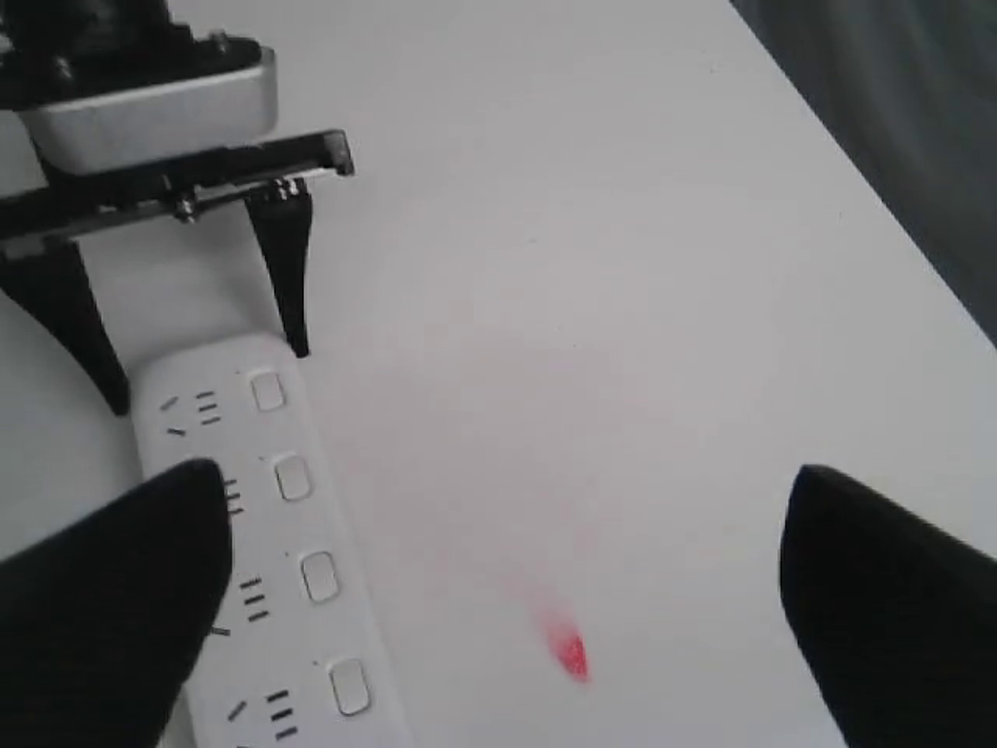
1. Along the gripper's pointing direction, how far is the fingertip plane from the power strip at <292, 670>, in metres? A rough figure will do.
0.13 metres
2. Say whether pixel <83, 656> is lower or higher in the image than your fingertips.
lower
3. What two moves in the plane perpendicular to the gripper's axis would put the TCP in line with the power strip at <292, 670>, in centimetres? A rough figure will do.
left by 8 centimetres, down by 14 centimetres
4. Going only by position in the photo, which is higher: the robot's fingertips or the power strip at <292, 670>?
the robot's fingertips
